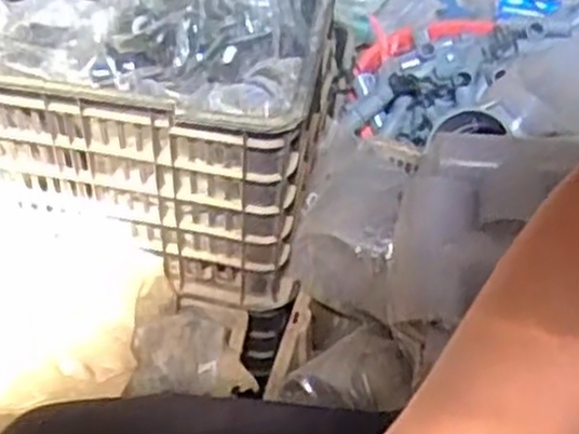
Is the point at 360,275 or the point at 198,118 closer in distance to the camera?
the point at 198,118

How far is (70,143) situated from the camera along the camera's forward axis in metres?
0.800

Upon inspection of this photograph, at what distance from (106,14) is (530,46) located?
673mm

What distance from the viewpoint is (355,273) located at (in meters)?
0.897

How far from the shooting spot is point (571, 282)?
1.184 ft

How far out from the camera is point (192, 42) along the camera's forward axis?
3.067 ft

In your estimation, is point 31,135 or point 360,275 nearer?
point 31,135

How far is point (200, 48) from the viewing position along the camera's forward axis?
923 mm

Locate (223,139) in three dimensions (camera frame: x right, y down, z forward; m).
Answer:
(-0.060, -0.070, 0.752)

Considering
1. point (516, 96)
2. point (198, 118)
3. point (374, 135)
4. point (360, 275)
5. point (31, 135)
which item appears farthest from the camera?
point (374, 135)

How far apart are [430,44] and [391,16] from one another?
21.7cm

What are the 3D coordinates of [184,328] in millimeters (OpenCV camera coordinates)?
(-107, 113, 846)

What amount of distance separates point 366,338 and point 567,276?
505 mm

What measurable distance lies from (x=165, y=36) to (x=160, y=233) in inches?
9.14

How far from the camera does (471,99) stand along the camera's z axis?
123.8cm

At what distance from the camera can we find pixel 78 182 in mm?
844

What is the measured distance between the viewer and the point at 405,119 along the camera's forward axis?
120.6cm

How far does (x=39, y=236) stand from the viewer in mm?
929

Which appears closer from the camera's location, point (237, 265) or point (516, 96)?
point (237, 265)

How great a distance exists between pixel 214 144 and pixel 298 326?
0.871 feet

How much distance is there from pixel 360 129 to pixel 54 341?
49.8cm

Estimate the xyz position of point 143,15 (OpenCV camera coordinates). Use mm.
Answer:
(-170, -235, 961)

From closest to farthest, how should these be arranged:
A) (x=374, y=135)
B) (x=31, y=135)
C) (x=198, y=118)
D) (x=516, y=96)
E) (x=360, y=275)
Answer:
1. (x=198, y=118)
2. (x=31, y=135)
3. (x=360, y=275)
4. (x=516, y=96)
5. (x=374, y=135)
